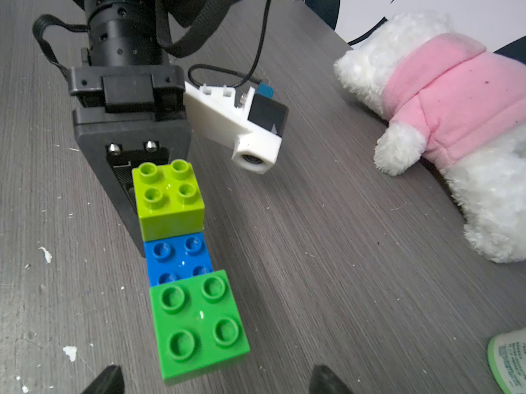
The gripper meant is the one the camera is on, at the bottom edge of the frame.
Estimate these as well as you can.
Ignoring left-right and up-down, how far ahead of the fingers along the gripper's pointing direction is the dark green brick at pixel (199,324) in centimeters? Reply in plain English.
0.7 cm along the approach axis.

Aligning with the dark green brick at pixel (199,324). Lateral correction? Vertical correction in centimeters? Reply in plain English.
1.0 cm left and 1.7 cm up, then it's aligned.

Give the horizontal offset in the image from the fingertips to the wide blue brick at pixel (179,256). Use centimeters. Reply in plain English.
2.4 cm left, more or less.

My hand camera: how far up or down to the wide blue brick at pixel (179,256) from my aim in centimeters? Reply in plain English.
1.9 cm up.

